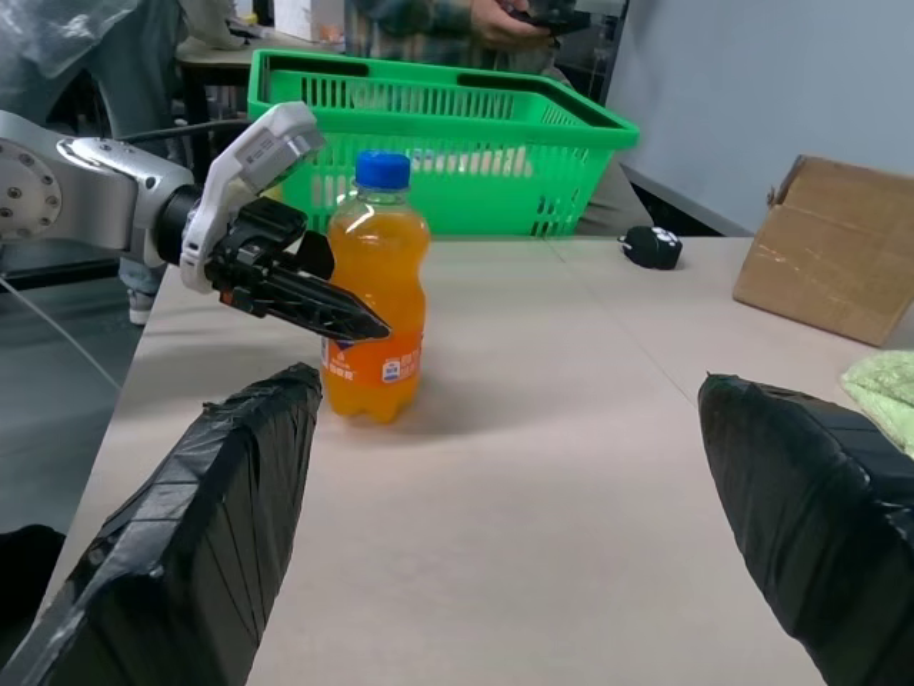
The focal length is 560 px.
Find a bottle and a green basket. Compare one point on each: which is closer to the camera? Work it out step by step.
Bottle: pixel (379, 236), depth ~ 29.3 cm
Green basket: pixel (509, 150), depth ~ 59.2 cm
Depths: 29.3 < 59.2
Answer: bottle
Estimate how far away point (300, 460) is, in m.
0.095
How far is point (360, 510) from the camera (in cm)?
29.1
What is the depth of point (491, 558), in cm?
27.7
